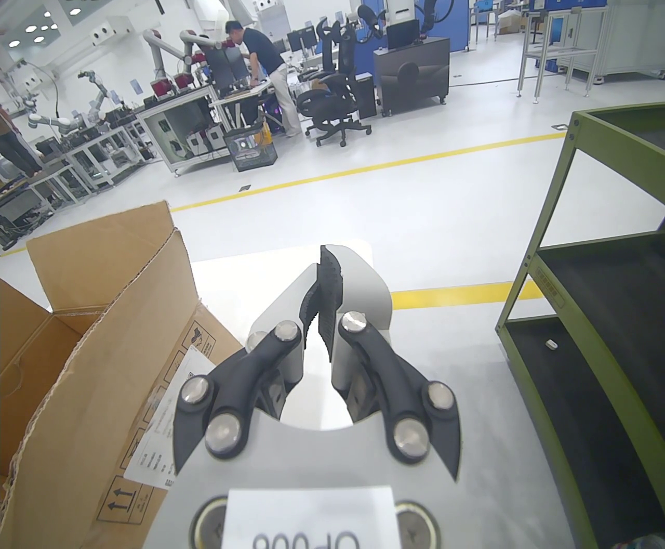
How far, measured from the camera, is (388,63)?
8.885ft

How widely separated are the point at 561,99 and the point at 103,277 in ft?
11.781

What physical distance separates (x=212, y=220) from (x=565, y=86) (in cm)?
388.2

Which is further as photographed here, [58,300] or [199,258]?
[199,258]

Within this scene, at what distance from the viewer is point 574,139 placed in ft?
1.347

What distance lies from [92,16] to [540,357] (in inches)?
299.78

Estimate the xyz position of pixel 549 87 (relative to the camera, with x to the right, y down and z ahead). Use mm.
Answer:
(2474, -1960, 2393)

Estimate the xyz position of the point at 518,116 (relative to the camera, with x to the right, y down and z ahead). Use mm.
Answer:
(1776, -1364, 2075)

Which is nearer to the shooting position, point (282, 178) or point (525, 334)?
point (525, 334)

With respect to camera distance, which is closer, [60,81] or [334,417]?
[334,417]

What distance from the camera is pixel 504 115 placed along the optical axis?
7.063 ft

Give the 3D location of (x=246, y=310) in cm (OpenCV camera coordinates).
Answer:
(-13.6, 7.7, 44.3)

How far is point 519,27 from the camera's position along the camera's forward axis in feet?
14.295

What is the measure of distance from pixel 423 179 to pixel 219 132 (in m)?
2.571

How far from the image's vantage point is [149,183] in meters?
3.377

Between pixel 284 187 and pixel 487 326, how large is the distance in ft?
6.080

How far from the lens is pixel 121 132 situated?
4144mm

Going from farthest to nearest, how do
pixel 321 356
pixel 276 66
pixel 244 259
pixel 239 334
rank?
1. pixel 276 66
2. pixel 244 259
3. pixel 239 334
4. pixel 321 356

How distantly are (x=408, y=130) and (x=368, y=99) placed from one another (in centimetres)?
86.3

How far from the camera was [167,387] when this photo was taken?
0.244 metres

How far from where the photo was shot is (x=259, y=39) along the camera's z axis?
104.44 inches

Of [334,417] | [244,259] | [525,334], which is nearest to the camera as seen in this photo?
[334,417]

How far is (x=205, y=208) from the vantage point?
2.286m
